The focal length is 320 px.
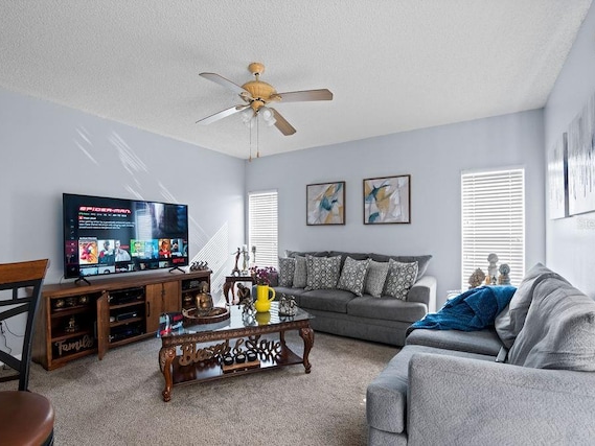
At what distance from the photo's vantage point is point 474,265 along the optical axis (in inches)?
154

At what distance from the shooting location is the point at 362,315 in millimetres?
3610

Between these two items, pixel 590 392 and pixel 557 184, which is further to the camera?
pixel 557 184

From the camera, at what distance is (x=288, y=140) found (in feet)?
15.7

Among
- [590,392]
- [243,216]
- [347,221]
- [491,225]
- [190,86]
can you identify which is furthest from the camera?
[243,216]

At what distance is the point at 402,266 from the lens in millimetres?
3824

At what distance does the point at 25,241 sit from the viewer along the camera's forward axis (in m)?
3.30

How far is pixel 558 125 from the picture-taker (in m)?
2.76

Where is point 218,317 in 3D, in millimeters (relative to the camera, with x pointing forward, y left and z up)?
(2820, 685, -814)

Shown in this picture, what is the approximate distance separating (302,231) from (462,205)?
7.84 feet

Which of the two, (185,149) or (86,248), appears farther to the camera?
(185,149)

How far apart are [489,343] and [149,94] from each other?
144 inches

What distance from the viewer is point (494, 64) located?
265 centimetres

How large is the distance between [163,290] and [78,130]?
6.78 ft

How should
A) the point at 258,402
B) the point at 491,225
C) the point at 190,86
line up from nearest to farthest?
the point at 258,402
the point at 190,86
the point at 491,225

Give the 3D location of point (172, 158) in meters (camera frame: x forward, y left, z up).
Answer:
(4.73, 1.81, 0.94)

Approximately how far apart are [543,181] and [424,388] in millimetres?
3236

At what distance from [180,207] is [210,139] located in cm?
109

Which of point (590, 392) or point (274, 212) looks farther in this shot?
point (274, 212)

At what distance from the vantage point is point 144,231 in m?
4.10

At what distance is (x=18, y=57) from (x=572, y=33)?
4.13m

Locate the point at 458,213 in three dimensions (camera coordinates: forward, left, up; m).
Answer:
(4.00, -2.01, 0.12)

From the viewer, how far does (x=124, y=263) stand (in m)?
3.88
